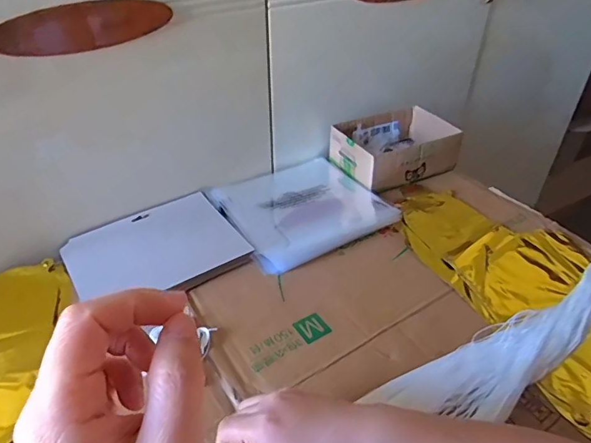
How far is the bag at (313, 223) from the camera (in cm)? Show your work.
Endpoints: (263, 269), (398, 208)
Physical size ≈ 22.6 cm
Size in the image = √((398 − 263)² + (269 − 208)²) = 148 px
Focal length ≈ 450 px
Distance = focal length × physical size / size in the image = 450 × 22.6 / 148 = 68.7 cm
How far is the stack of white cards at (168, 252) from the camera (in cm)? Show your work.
Endpoints: (72, 283), (233, 226)
Physical size ≈ 22.7 cm
Size in the image = √((233 − 72)² + (283 − 226)²) = 171 px
Distance = focal length × physical size / size in the image = 450 × 22.7 / 171 = 59.7 cm
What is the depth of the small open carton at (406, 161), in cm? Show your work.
Endpoints: (330, 161), (462, 131)
Physical size ≈ 23.5 cm
Size in the image = √((462 − 330)² + (161 − 131)²) = 135 px
Distance = focal length × physical size / size in the image = 450 × 23.5 / 135 = 78.3 cm
